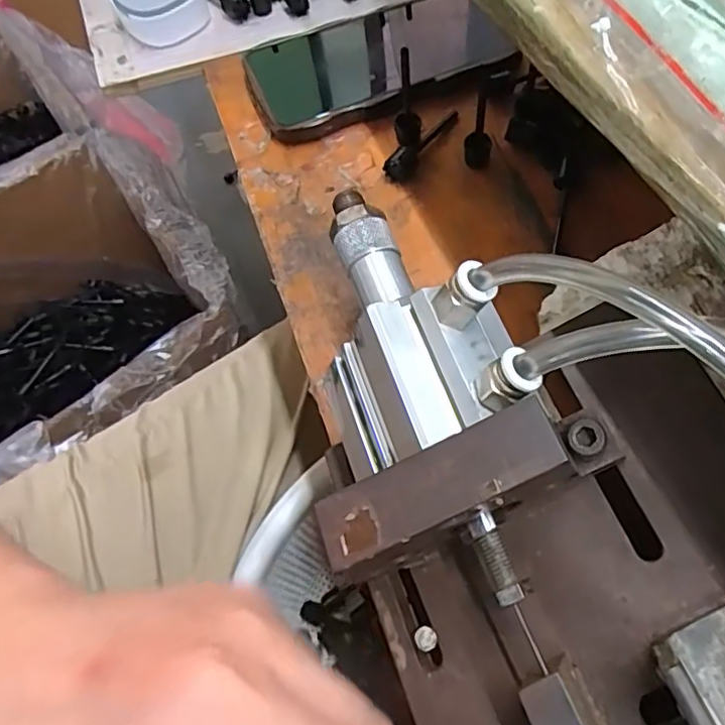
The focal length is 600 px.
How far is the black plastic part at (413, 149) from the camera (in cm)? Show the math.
Endpoints: (455, 110), (396, 183)
Actual size ~ 5.4 cm
Apparent size = sqrt((455 - 396)**2 + (183 - 110)**2) = 94 px
Depth = focal length * actual size / apparent size = 600 * 5.4 / 94 = 34.5 cm
